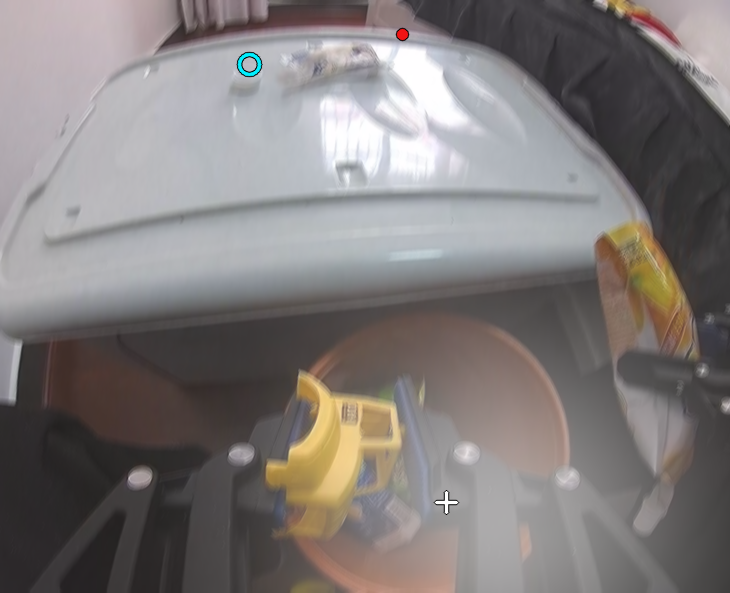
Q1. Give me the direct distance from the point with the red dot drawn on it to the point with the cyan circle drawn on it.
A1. 255 mm

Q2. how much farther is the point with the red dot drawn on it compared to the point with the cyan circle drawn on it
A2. 90 mm

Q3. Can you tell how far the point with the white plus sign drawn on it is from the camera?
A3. 63 mm

